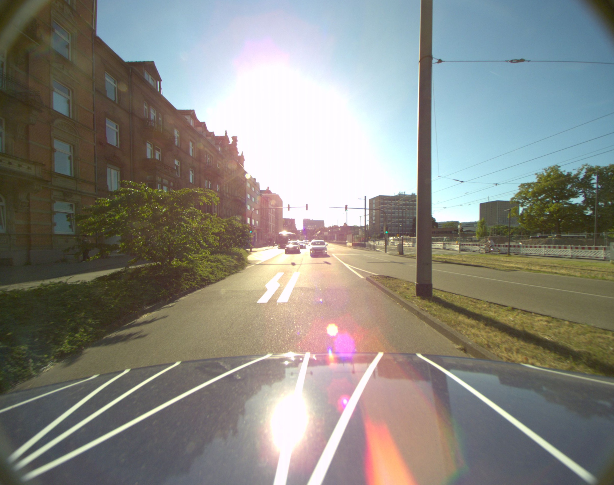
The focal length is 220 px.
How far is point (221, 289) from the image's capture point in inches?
297

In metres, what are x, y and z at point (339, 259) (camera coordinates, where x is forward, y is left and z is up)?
(15.54, -2.23, -1.05)

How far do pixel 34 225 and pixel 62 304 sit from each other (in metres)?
13.8

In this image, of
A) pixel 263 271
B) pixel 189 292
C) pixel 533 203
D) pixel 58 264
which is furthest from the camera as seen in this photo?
pixel 533 203

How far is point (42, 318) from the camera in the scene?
324 cm

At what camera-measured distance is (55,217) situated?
43.8 ft

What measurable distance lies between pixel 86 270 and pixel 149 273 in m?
7.57

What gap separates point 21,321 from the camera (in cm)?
311

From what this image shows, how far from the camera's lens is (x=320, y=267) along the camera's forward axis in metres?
11.8

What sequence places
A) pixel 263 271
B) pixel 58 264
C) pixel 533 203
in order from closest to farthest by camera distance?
pixel 263 271
pixel 58 264
pixel 533 203

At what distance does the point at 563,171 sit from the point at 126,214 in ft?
285

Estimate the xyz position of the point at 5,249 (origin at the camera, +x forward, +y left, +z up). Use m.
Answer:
(10.80, 15.17, -0.24)

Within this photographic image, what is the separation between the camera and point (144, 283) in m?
5.81

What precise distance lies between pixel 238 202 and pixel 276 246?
11.3 meters

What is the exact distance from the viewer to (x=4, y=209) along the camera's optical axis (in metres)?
10.9

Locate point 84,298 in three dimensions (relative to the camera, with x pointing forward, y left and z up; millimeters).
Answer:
(3895, 4033, -975)

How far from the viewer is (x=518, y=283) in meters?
7.85

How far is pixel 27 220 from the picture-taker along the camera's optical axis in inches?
458

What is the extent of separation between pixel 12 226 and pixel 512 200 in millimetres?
94722

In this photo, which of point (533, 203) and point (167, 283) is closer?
point (167, 283)

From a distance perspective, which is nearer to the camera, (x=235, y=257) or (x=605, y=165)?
(x=235, y=257)

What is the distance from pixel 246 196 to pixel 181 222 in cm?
4631
